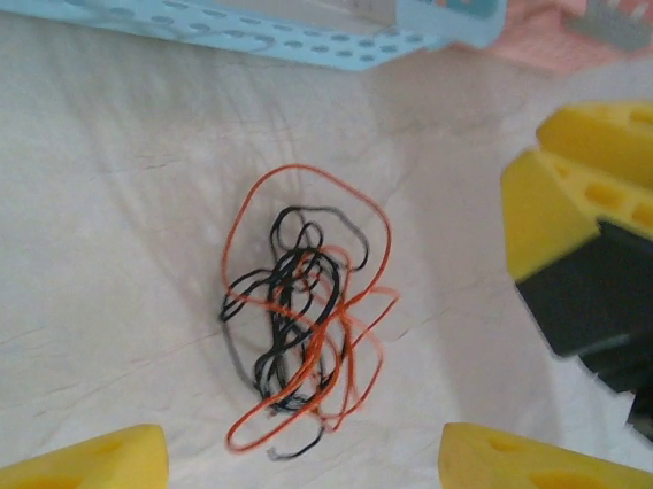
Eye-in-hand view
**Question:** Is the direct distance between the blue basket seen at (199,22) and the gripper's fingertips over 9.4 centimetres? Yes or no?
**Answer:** Yes

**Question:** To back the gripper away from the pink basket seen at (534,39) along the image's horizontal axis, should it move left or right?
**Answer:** Left

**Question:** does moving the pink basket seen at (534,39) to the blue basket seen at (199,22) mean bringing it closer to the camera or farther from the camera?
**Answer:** Closer

